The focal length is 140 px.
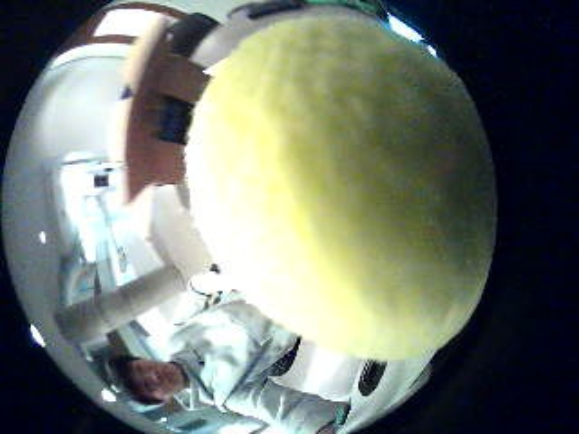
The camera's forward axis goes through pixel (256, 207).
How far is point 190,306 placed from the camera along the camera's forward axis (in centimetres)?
53.4

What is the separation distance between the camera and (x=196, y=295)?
0.570 metres
